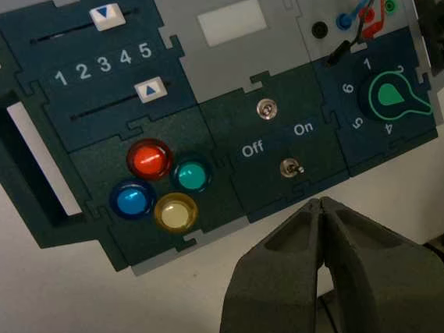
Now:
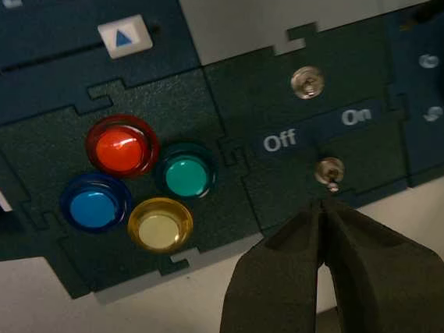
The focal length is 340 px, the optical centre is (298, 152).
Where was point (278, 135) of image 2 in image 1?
[251, 145]
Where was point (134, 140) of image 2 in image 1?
[157, 154]
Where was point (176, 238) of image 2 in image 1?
[187, 220]
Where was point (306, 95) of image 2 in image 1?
[267, 117]
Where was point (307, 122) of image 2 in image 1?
[270, 135]
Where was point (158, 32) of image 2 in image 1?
[170, 85]
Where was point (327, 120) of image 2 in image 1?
[283, 133]
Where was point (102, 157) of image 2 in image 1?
[137, 167]
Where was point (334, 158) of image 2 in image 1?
[291, 158]
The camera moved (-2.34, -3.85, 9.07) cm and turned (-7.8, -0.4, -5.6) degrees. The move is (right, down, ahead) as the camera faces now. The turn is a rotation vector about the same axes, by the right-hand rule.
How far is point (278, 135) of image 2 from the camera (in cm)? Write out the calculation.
Match in image 1: (251, 145)
Lens distortion: small
Without the rotation = (251, 145) rotated by (7.8, 0.4, 5.6) degrees = (256, 94)
Disparity in y = 94 − 135 = -41 px
Pixels from centre = 94 − 152 = -58 px
Depth = (focal length × move down − pixels from centre × move ahead) ÷ disparity = (340 × (-3.85) − (-58) × 9.07) ÷ (-41) = (-1309 − (-526.06)) ÷ (-41) = -782.94 ÷ (-41) = 19.1 cm
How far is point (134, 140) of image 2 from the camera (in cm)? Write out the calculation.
Match in image 1: (157, 154)
Lens distortion: small
Without the rotation = (157, 154) rotated by (7.8, 0.4, 5.6) degrees = (161, 94)
Disparity in y = 94 − 140 = -46 px
Pixels from centre = 94 − 152 = -58 px
Depth = (focal length × move down − pixels from centre × move ahead) ÷ disparity = (340 × (-3.85) − (-58) × 9.07) ÷ (-46) = (-1309 − (-526.06)) ÷ (-46) = -782.94 ÷ (-46) = 17.0 cm
